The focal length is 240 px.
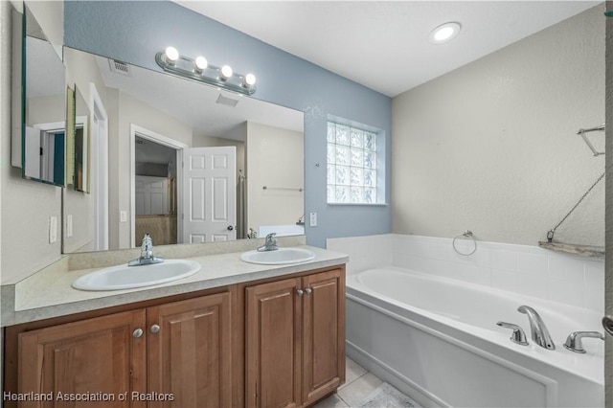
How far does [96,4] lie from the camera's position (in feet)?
4.25

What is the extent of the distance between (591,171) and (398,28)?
161 cm

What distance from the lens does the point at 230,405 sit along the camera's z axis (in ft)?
3.67

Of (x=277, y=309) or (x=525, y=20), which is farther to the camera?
(x=525, y=20)

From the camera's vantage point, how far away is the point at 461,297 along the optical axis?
2.08 m

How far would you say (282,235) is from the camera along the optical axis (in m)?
1.94

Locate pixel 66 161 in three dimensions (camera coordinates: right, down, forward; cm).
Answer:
(-112, -20, 110)

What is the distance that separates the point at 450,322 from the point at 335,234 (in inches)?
45.2

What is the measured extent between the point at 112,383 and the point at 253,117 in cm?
168

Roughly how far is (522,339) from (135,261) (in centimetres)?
209

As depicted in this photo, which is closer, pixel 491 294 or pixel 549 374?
pixel 549 374

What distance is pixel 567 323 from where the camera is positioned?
4.81 feet

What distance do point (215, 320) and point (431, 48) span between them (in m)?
2.47

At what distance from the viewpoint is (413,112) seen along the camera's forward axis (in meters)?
2.58

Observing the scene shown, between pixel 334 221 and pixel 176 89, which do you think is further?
pixel 334 221

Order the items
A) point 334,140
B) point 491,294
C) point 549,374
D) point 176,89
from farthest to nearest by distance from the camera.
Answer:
1. point 334,140
2. point 491,294
3. point 176,89
4. point 549,374

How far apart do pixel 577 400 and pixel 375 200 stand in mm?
2041

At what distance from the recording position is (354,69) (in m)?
2.24

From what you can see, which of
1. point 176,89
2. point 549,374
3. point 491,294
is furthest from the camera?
point 491,294

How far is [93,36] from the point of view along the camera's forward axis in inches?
51.2

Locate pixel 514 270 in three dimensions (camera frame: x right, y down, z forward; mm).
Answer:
(1649, 527, 1866)

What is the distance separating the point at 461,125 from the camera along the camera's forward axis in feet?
7.20

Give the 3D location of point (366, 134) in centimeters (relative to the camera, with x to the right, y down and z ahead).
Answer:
(70, -82, 277)
